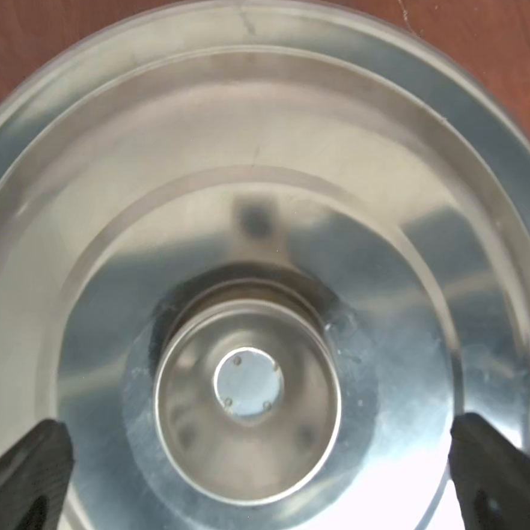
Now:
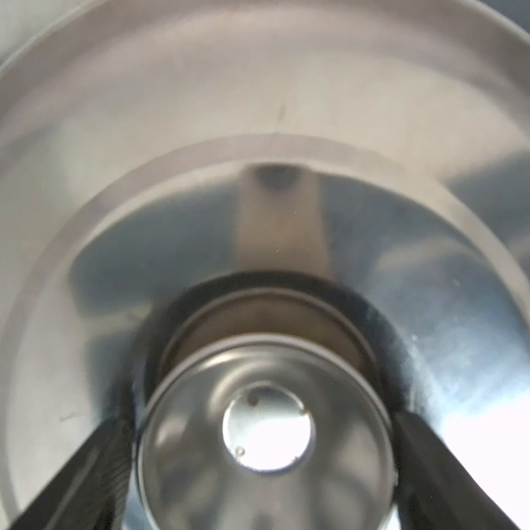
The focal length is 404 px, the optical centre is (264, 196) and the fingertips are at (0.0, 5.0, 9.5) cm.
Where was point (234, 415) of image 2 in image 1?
[222, 372]
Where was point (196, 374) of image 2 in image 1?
[196, 333]
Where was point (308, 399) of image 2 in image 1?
[278, 357]
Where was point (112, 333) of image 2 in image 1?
[133, 312]
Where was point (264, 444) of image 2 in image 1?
[246, 396]
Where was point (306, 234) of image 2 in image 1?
[276, 236]
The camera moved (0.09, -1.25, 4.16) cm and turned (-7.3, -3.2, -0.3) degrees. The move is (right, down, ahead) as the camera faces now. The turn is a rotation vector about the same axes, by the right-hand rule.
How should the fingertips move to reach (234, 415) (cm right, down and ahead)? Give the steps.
In image 1: (222, 372)
Lens distortion: small
With the camera's turn undone = (222, 372) rotated by (7.3, 3.2, 0.3) degrees = (245, 313)
Shift in y = 313 - 415 = -102 px
Pixels from centre = 313 - 196 = 117 px
Depth = (focal length * move down - pixels from centre * move ahead) / shift = (404 * (-1.25) - 117 * 4.16) / (-102) = (-505 - 486.72) / (-102) = -991.72 / (-102) = 9.7 cm
Right of the camera: about -0.7 cm
Down from the camera: about 4.9 cm
Offset = (right, down, depth) - fingertips = (-0.7, 4.9, 9.7) - (0.0, 5.0, 9.5) = (-0.7, -0.1, 0.2) cm
Between the fingers? yes
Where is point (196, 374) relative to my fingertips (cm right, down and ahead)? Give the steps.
In image 1: (196, 333)
Lens distortion: small
With the camera's turn undone = (196, 333) rotated by (7.3, 3.2, 0.3) degrees = (220, 277)
Shift in y = 277 - 374 = -97 px
Pixels from centre = 277 - 196 = 81 px
Depth = (focal length * move down - pixels from centre * move ahead) / shift = (404 * (-1.25) - 81 * 4.16) / (-97) = (-505 - 336.96) / (-97) = -841.96 / (-97) = 8.7 cm
Right of the camera: about -1.5 cm
Down from the camera: about 3.6 cm
Offset = (right, down, depth) - fingertips = (-1.5, 3.6, 8.7) - (0.0, 5.0, 9.5) = (-1.5, -1.4, -0.8) cm
Between the fingers? maybe
